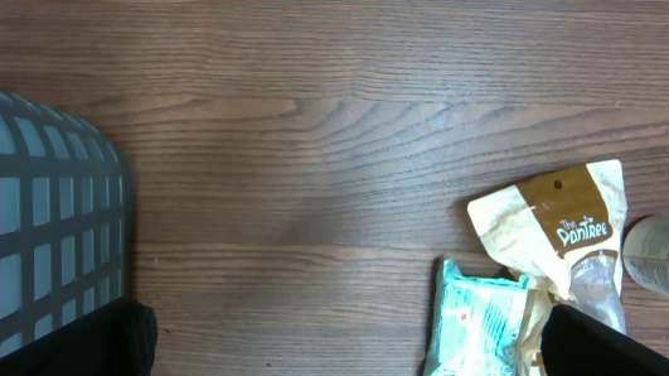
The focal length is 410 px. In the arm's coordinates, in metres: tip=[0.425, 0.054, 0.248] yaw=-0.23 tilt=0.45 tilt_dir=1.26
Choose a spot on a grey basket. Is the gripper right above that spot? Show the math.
Grey basket: pixel (35, 177)
Going straight down, the gripper lands at: (331, 216)
Error right in the image ≈ -0.145 m
Error up in the image ≈ 0.032 m
Image right, in the arm's axes = (cos(yaw), sin(yaw)) = (cos(-0.23), sin(-0.23)) = (0.974, -0.228)
Image up, in the arm's axes = (-sin(yaw), cos(yaw)) = (0.228, 0.974)
Move = error right · image right + error up · image up = -0.145 · (0.974, -0.228) + 0.032 · (0.228, 0.974) = (-0.134, 0.064) m
Target = tip + move = (0.425, 0.054) + (-0.134, 0.064) = (0.291, 0.118) m
Length of the move = √((-0.134)² + 0.064²) = 0.148 m
Lined up (within 0.02 m)? 0.148 ≥ 0.02, so no
